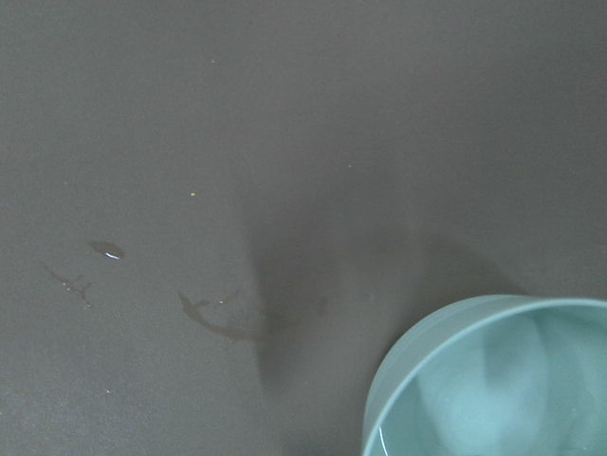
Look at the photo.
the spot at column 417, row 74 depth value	16.2 cm
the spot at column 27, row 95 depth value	15.4 cm
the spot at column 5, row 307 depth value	16.5 cm
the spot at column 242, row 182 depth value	16.4 cm
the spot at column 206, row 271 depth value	16.7 cm
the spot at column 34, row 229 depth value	16.1 cm
